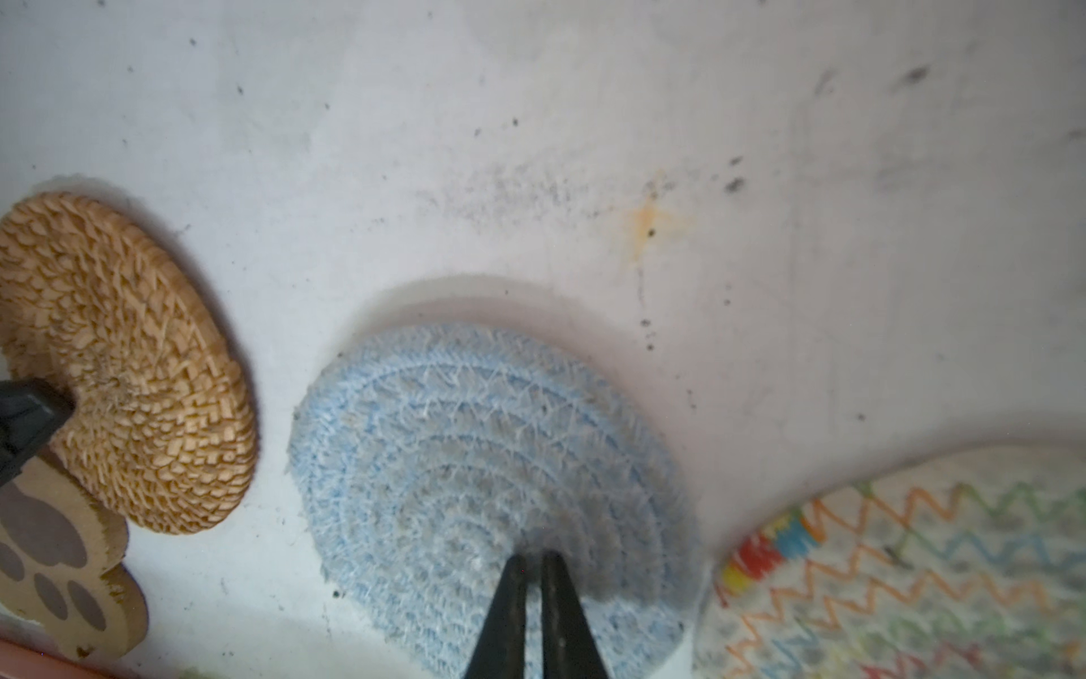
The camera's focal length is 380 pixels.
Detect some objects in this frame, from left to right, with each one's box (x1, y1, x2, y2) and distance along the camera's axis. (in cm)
1. brown wicker coaster: [0, 194, 256, 533], 12.2 cm
2. light blue woven coaster: [290, 324, 700, 679], 8.9 cm

